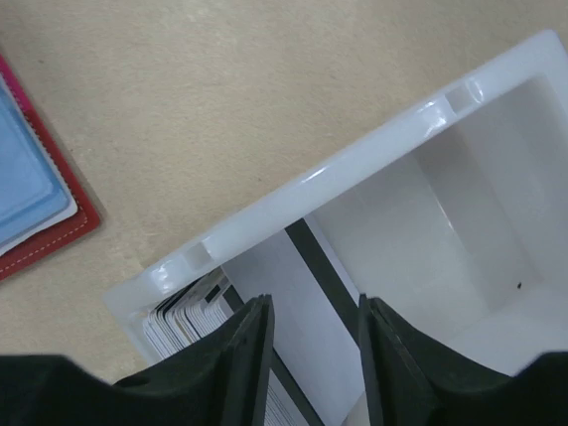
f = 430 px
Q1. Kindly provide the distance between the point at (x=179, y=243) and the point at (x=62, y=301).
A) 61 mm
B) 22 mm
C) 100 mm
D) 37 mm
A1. A

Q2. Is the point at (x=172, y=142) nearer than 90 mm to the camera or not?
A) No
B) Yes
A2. A

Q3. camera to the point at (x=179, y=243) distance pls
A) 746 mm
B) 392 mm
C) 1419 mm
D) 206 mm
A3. D

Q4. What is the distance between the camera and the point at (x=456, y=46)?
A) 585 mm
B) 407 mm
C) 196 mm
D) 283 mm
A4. C

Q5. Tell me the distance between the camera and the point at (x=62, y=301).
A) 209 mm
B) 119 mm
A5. A

